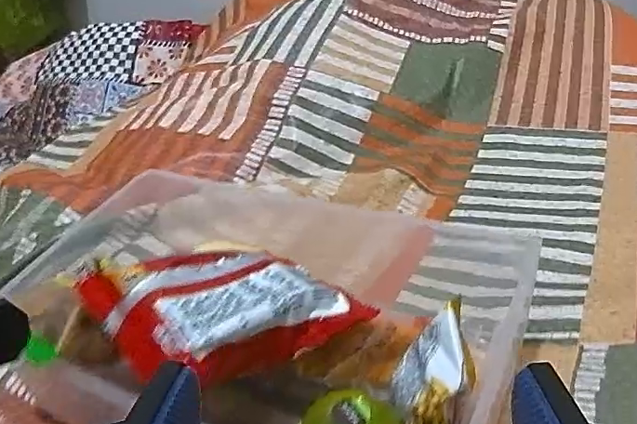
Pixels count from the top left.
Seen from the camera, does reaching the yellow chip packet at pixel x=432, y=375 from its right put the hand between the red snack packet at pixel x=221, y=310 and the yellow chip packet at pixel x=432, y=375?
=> no
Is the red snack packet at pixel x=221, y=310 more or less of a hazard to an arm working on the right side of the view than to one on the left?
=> less
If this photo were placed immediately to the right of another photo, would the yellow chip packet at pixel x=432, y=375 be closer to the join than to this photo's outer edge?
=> no
